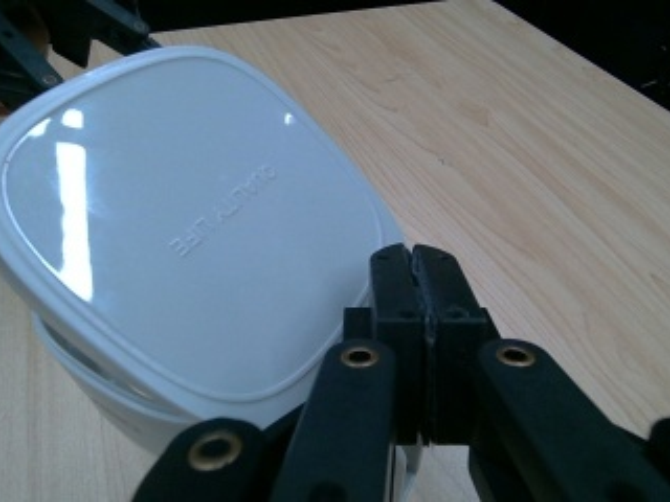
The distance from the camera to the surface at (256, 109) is 5.7 inches.
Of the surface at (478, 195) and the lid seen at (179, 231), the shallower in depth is the lid seen at (179, 231).
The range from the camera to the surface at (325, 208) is 5.7 inches.
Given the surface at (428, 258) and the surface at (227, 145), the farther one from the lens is the surface at (227, 145).
